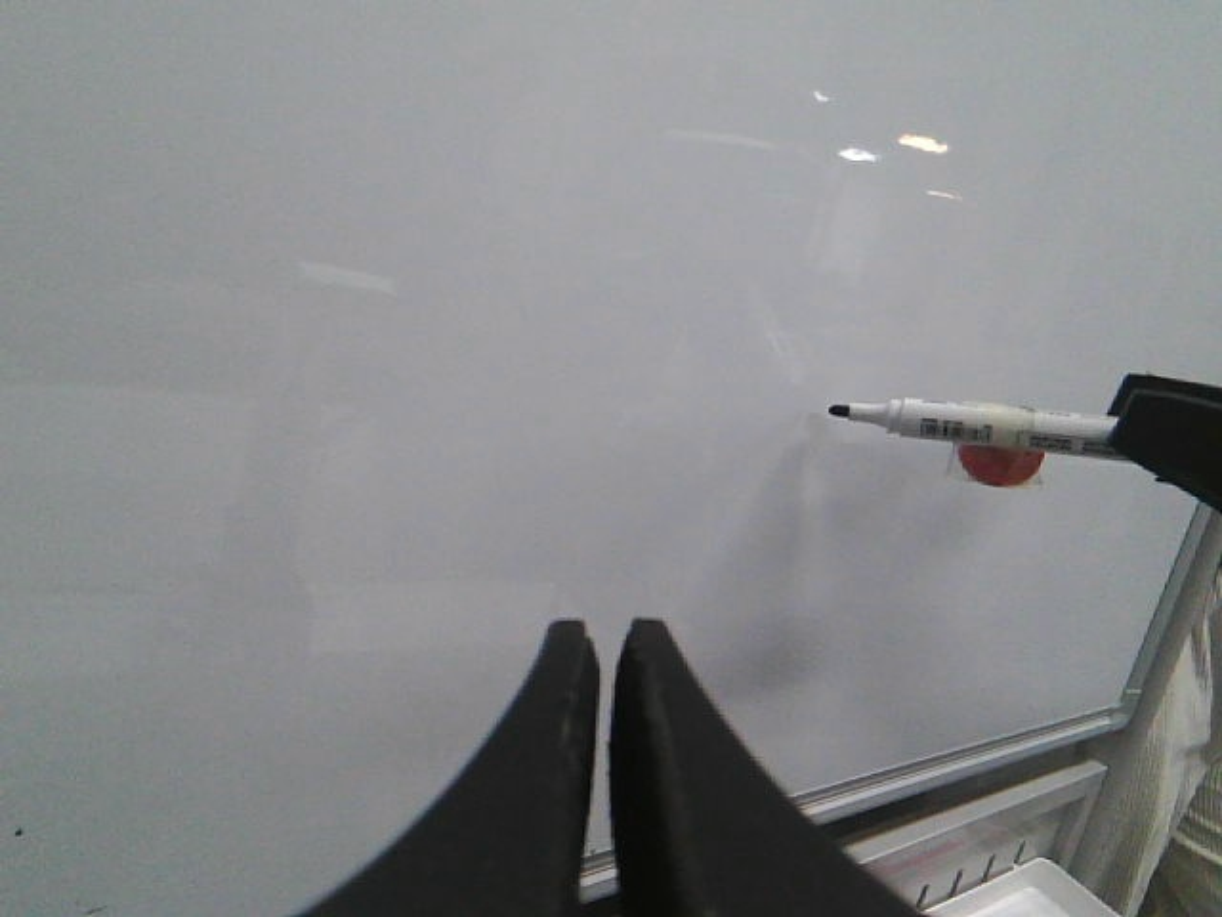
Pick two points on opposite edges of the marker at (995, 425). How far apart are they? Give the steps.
Real span ≈ 9.8 cm
Endpoints: (829, 409), (1108, 437)
Span in the image = √((1108 − 829)² + (437 − 409)²) = 280 px
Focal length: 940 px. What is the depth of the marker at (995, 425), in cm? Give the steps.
Distance from the camera = focal length × real span ÷ span in the image = 940 × 9.8 ÷ 280 = 32.9 cm
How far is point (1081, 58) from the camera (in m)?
0.399
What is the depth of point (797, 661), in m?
0.417
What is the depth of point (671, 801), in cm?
7.6
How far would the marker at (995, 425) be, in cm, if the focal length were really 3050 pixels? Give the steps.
Distance from the camera = focal length × real span ÷ span in the image = 3050 × 9.8 ÷ 280 = 106.8 cm
